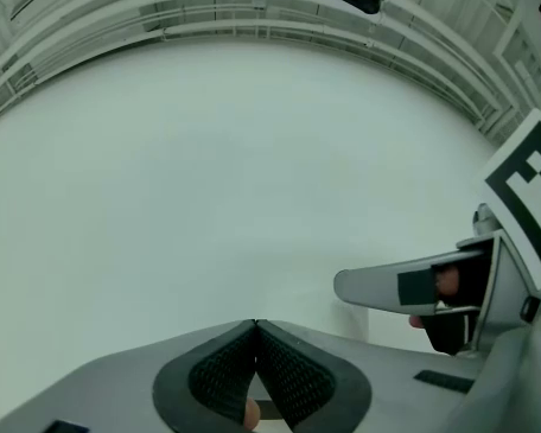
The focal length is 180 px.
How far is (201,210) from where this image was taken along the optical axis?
10.76 inches

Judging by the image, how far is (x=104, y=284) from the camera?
20.1cm

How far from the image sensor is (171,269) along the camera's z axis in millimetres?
228

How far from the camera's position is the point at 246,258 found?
25.1cm

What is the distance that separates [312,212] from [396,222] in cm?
17.8

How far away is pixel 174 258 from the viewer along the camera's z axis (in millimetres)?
236

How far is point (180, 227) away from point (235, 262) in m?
0.103

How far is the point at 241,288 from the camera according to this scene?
232mm

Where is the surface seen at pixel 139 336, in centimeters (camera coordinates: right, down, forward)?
(-18.3, 16.7, 18.0)

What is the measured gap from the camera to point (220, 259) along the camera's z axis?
0.805 ft

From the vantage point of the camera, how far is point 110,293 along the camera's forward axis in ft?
0.647

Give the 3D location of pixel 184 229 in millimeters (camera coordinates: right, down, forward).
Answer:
(-133, 19, 257)

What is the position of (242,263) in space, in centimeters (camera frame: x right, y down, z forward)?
(-4.0, 6.8, 24.7)

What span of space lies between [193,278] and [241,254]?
7.7 centimetres

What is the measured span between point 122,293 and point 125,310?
26 millimetres

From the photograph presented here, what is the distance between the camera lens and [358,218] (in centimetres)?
30.5

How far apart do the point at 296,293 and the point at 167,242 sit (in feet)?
0.677

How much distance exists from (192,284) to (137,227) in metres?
0.138
